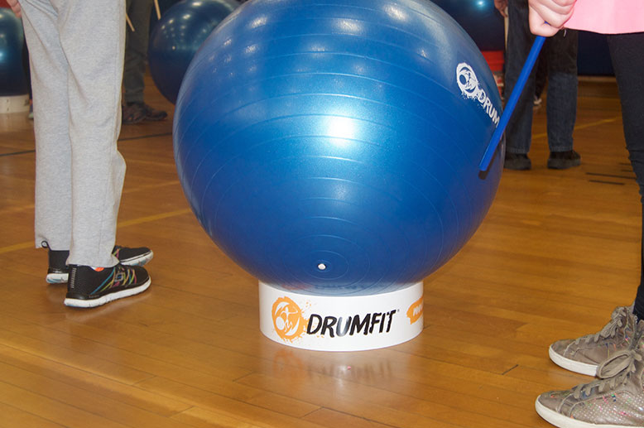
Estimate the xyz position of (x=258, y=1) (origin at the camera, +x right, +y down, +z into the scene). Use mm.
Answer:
(-151, -508, 2058)

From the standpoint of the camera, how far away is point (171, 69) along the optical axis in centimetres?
592

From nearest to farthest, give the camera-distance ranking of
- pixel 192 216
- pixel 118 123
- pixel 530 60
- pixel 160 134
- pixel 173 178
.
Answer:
pixel 530 60 < pixel 118 123 < pixel 192 216 < pixel 173 178 < pixel 160 134

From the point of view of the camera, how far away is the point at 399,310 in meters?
2.13

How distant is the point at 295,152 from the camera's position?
5.98 ft

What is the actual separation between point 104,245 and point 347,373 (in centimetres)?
90

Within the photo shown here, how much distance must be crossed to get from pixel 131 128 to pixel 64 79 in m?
3.77

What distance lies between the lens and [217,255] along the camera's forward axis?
118 inches

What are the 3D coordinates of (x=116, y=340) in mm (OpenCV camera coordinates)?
(-530, 327, 2257)

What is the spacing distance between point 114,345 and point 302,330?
490mm

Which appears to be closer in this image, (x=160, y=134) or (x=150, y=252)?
(x=150, y=252)

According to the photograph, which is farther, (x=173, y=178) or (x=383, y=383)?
(x=173, y=178)

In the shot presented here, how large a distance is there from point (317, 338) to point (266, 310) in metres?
0.18

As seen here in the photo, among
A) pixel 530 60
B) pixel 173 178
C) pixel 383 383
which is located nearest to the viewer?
pixel 530 60

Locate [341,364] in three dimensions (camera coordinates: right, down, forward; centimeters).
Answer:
(5, 35, 204)

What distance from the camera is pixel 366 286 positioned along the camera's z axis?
2.00 m

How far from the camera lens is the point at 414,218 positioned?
74.2 inches

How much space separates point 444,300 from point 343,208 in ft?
2.49

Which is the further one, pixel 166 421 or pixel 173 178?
pixel 173 178

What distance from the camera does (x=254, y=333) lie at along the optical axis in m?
2.27

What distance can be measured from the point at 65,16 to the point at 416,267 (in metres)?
1.17

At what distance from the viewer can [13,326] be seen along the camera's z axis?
236 cm

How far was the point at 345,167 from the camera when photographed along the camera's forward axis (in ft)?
5.95
